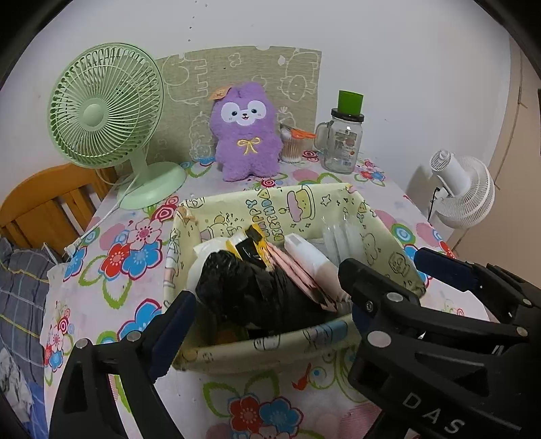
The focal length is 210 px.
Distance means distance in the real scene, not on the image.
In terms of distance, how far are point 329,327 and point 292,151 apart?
419 millimetres

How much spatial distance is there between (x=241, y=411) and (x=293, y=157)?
47.9cm

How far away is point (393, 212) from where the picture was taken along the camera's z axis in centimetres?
35.0

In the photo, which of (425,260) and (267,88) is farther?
(267,88)

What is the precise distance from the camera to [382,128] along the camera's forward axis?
0.505 metres

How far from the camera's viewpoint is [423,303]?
0.218 m

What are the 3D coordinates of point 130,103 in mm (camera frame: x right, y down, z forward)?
(-200, -187, 194)

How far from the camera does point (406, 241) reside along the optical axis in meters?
0.298

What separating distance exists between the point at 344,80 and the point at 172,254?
0.545 m

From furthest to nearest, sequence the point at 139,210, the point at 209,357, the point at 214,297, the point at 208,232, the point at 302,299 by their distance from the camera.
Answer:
the point at 139,210 → the point at 208,232 → the point at 302,299 → the point at 214,297 → the point at 209,357

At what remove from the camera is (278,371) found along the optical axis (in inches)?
6.79

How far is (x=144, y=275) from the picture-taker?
0.245m

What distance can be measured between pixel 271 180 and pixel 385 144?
0.426 m

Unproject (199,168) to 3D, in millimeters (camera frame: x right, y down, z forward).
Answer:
(-175, -162, 454)

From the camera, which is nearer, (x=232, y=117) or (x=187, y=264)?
(x=187, y=264)

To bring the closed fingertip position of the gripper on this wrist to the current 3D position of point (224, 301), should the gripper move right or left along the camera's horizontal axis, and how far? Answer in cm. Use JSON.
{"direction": "left", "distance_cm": 3.1}

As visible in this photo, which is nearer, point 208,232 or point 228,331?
point 228,331

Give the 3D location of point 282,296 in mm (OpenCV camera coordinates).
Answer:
(7, 45, 150)

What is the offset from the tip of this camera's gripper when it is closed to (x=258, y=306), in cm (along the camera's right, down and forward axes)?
(-1.0, 1.3, 0.4)

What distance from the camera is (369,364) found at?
0.159 ft

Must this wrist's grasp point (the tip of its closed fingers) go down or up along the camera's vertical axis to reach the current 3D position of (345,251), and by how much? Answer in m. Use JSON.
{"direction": "up", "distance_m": 0.020}

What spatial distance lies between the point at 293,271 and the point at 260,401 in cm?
13.3

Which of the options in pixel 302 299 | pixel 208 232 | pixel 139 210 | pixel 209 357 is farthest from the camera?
pixel 139 210

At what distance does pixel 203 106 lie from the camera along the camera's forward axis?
1.309 ft

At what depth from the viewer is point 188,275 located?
0.504 feet

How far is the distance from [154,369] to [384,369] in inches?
3.27

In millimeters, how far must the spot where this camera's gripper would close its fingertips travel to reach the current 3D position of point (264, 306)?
15
